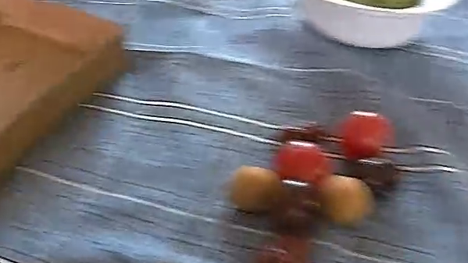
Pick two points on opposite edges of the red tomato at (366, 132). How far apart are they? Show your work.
True size ≈ 3.2 cm
Opposite edges: (340, 138), (391, 128)
Apparent size = sqrt((391 - 340)^2 + (138 - 128)^2) = 52 px
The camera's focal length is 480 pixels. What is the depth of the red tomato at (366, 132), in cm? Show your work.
Depth = focal length * true size / apparent size = 480 * 3.2 / 52 = 29.5 cm
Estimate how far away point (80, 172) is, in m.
0.282
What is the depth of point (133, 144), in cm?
30.2
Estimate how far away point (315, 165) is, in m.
0.271
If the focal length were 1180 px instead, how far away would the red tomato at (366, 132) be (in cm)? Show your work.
Depth = focal length * true size / apparent size = 1180 * 3.2 / 52 = 72.6 cm
